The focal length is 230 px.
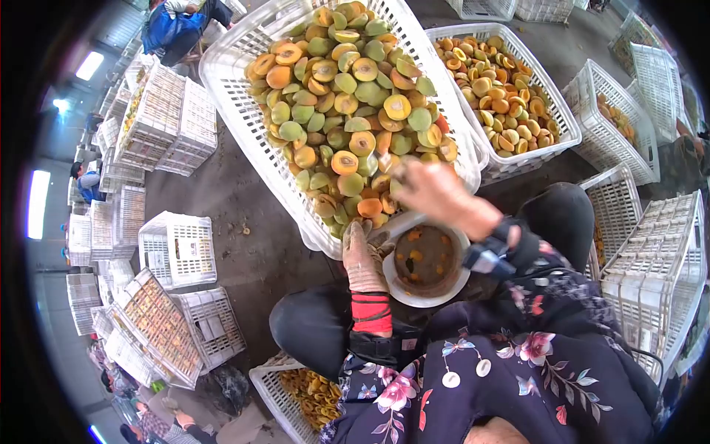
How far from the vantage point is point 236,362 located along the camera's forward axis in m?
0.928

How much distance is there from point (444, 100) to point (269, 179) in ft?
1.141

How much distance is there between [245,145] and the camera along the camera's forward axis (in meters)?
0.325

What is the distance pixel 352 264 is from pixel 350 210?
0.488 ft

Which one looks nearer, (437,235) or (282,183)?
(282,183)

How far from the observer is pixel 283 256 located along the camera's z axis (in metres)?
0.875

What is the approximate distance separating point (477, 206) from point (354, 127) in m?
0.240

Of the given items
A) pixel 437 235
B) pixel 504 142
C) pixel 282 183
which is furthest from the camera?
pixel 437 235

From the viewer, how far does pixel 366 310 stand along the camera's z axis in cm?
34.7

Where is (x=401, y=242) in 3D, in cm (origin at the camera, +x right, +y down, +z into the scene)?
(8.6, 4.5, 78.4)

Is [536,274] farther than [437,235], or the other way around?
[437,235]

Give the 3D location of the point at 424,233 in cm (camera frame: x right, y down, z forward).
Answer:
(16.2, 1.5, 75.8)

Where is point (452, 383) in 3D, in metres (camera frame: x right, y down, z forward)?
(0.085, 0.173, 0.201)

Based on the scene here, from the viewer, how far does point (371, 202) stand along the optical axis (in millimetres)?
445

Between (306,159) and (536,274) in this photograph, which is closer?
(536,274)

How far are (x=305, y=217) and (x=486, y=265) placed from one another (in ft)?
1.079

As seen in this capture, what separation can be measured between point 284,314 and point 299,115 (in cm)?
35.9

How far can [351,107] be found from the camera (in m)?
0.382

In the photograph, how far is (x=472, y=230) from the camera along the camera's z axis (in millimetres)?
297

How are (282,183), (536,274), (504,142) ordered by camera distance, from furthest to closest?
(504,142) → (282,183) → (536,274)

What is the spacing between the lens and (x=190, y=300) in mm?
721

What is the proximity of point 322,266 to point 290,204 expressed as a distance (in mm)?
487

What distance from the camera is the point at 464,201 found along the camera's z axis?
0.979 ft
